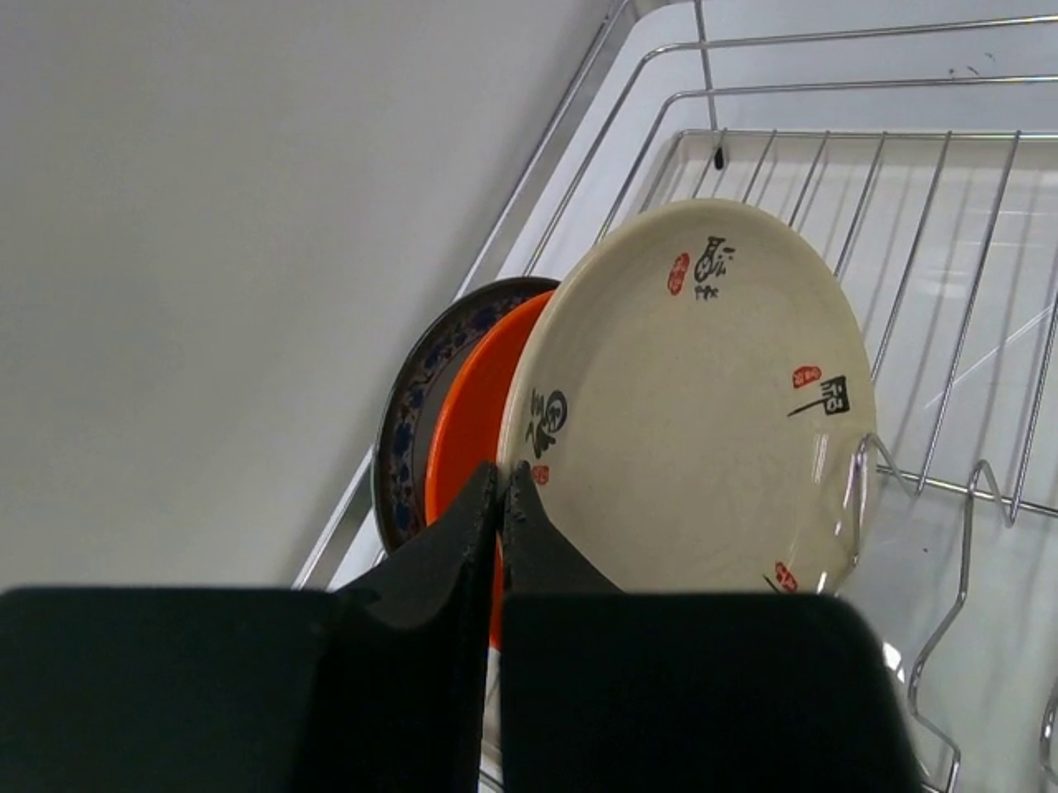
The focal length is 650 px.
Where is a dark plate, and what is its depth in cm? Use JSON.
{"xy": [442, 347], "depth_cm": 23.7}
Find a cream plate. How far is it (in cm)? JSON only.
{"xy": [688, 413], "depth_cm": 19.4}
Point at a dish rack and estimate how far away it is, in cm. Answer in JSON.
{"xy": [923, 197], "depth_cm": 35.2}
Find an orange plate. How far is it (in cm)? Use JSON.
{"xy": [471, 412], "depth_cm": 21.9}
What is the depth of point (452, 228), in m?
0.49
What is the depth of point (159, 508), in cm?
34.2
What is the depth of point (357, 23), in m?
0.38
